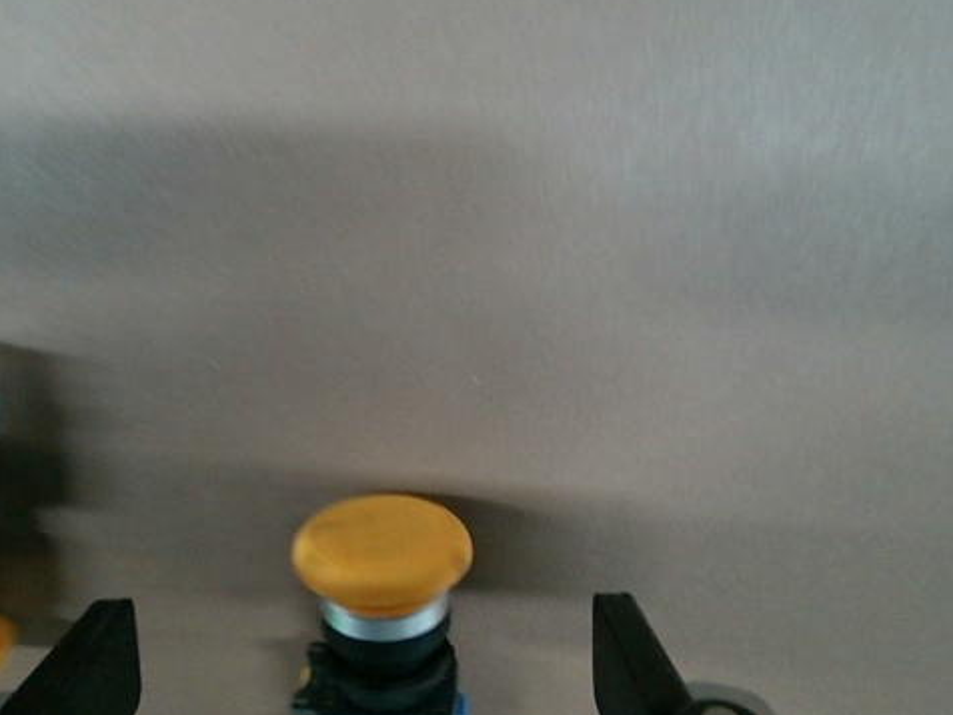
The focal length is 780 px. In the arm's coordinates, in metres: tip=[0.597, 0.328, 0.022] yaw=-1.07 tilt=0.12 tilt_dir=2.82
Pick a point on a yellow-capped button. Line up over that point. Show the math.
Yellow-capped button: pixel (379, 555)
Where the gripper would land: (366, 609)
Gap right in the image ≈ 0.004 m
Gap up in the image ≈ 0.013 m
Image right, in the arm's axes = (cos(yaw), sin(yaw)) = (cos(-1.07), sin(-1.07)) = (0.480, -0.877)
Image up, in the arm's axes = (-sin(yaw), cos(yaw)) = (0.877, 0.480)
Move = gap right × image right + gap up × image up = 0.004 × (0.480, -0.877) + 0.013 × (0.877, 0.480) = (0.013, 0.003) m
Goal = tip + move = (0.597, 0.328) + (0.013, 0.003) = (0.610, 0.331) m
Length of the move = √(0.013² + 0.003²) = 0.013 m
Lined up already (within 0.02 m)? 0.013 < 0.02, so yes
